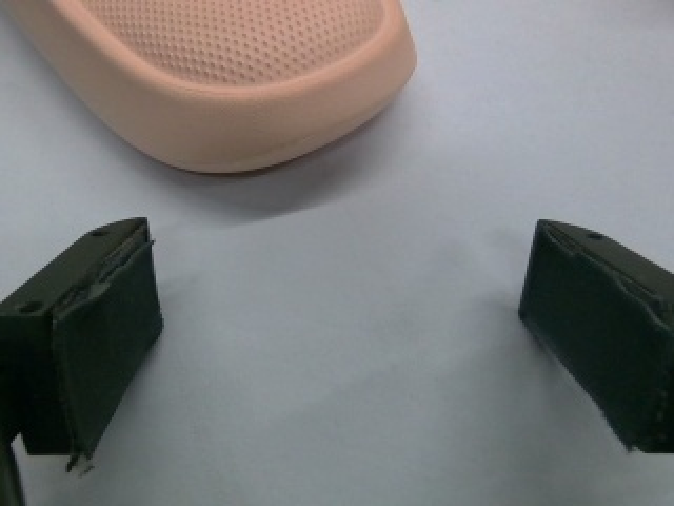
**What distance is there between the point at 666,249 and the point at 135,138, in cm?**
Just about 13.5 centimetres.

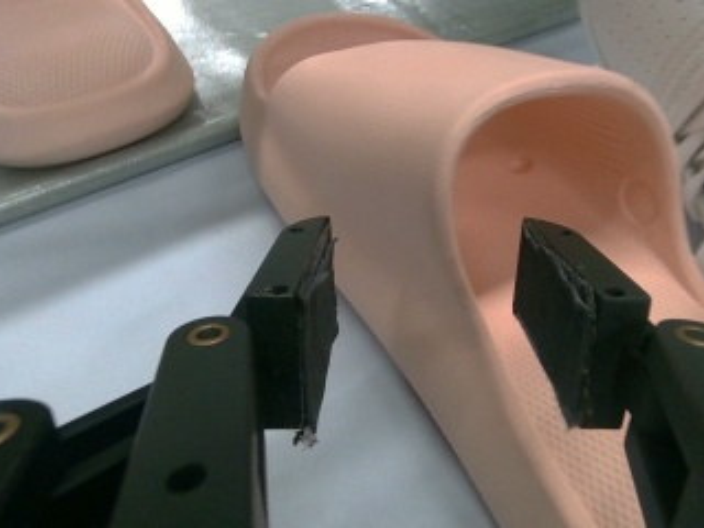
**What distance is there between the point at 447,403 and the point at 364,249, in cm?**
Just about 4.9 centimetres.

